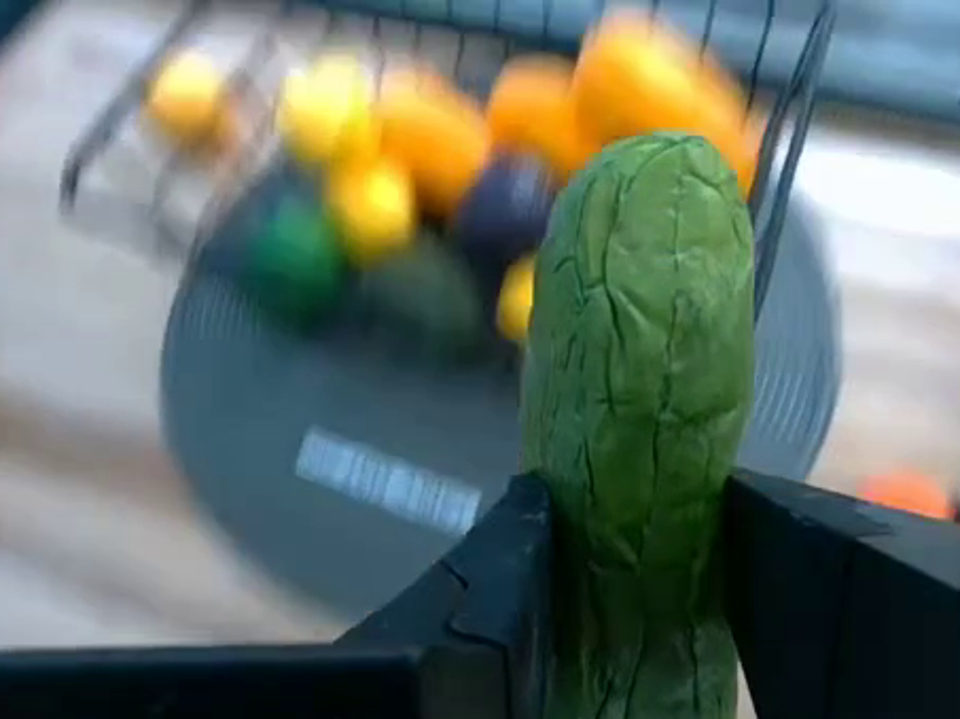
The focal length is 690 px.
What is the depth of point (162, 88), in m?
0.436
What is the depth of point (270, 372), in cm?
37.1
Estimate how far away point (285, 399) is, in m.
0.363
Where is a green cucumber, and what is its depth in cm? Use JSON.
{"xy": [643, 404], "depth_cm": 8.8}
